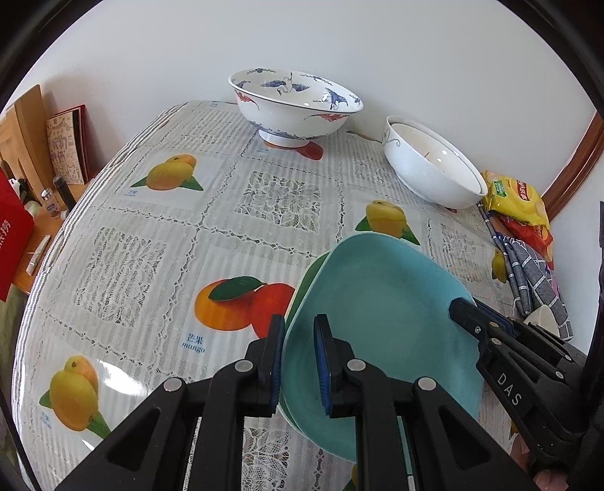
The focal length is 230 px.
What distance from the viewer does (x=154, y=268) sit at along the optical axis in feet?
0.528

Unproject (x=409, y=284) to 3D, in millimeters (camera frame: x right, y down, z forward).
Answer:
(81, 16, 155)

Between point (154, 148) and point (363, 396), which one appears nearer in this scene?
point (363, 396)

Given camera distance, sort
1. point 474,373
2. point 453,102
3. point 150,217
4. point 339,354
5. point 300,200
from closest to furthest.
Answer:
point 339,354
point 474,373
point 150,217
point 300,200
point 453,102

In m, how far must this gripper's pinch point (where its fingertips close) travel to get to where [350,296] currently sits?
0.037

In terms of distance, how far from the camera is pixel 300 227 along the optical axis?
0.700ft

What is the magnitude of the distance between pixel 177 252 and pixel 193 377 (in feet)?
0.327

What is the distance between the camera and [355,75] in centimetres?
29.2

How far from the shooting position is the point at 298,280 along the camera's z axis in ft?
0.612

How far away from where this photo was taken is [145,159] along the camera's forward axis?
221 mm

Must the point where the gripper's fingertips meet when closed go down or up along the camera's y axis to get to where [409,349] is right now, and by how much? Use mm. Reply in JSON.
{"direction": "down", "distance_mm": 23}

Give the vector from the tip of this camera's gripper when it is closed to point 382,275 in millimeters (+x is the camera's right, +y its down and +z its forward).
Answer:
(58, -26, 22)

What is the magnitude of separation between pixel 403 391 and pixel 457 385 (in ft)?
0.329

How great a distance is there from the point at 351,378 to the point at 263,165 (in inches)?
9.59

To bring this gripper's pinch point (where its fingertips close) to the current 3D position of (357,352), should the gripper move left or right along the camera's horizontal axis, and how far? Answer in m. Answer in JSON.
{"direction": "right", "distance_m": 0.036}

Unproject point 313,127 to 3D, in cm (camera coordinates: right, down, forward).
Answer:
(1.7, -15.3, 23.0)

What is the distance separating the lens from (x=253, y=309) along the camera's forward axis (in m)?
0.166

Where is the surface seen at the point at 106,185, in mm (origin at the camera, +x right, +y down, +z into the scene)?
(-222, -89, 189)

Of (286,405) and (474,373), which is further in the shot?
(474,373)

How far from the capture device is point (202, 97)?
12.86 inches

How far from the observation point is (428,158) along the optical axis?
13.75 inches

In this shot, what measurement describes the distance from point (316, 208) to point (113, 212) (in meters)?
0.212

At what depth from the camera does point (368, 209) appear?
0.241 meters

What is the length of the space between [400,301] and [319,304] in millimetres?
63

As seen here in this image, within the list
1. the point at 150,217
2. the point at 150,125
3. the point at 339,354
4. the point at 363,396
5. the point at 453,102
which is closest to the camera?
the point at 363,396

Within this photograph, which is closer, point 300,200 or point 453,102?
point 300,200

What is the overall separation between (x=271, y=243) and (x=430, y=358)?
0.157 meters
